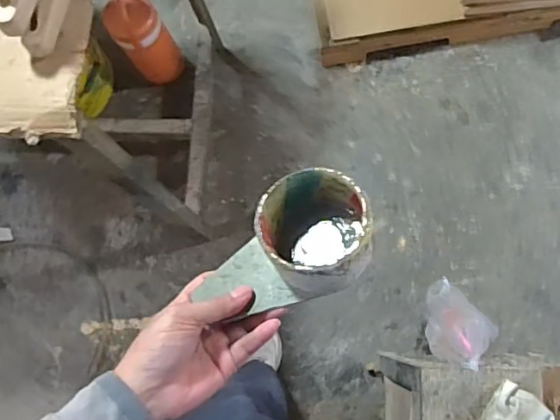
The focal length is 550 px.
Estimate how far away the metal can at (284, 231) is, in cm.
40.9
